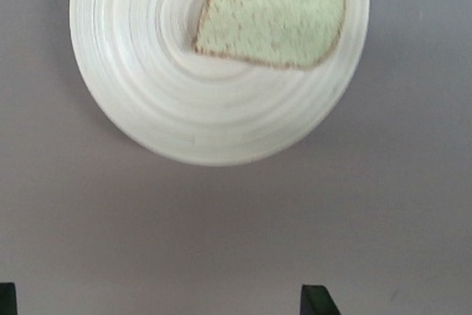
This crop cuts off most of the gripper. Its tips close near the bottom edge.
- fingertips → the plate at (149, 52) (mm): 368
